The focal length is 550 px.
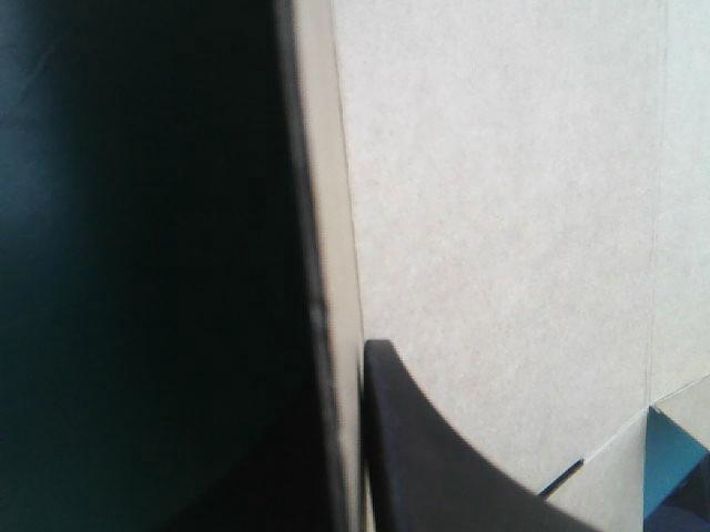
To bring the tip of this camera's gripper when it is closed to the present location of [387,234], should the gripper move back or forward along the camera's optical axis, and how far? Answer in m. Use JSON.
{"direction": "forward", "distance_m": 0.052}

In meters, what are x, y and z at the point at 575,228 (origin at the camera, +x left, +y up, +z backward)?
(-0.092, 0.004, -0.227)

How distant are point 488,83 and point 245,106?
3.50 inches

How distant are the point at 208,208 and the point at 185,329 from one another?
3.2 centimetres

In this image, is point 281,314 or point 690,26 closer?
point 281,314

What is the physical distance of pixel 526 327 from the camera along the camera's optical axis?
8.61 inches

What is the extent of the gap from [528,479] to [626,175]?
0.137 m

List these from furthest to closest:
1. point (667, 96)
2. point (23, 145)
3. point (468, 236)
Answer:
1. point (667, 96)
2. point (468, 236)
3. point (23, 145)

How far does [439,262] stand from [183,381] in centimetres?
9.0

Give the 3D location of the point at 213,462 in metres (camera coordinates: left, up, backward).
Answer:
(0.038, -0.062, -0.152)

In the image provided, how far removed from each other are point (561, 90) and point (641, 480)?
0.214m

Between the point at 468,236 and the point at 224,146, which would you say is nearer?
the point at 224,146

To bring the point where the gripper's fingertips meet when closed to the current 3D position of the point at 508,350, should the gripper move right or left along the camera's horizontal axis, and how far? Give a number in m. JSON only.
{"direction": "right", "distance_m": 0.060}

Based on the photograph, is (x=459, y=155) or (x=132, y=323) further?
(x=459, y=155)

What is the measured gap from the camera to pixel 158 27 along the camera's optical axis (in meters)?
0.127

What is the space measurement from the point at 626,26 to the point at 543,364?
0.142 metres

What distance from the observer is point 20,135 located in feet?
0.382

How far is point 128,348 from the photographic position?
13.5cm

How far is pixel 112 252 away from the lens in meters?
0.130

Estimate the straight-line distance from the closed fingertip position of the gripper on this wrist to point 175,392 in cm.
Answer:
5.3

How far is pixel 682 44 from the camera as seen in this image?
0.251m

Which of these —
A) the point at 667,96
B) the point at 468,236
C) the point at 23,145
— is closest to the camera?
the point at 23,145

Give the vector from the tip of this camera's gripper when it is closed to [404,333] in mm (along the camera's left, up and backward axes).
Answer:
(-16, 0, -62)

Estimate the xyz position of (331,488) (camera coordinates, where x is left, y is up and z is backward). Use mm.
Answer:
(2, -31, -68)

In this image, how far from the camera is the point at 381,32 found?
0.523 feet

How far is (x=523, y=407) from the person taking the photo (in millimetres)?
224

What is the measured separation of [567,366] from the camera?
23.8 cm
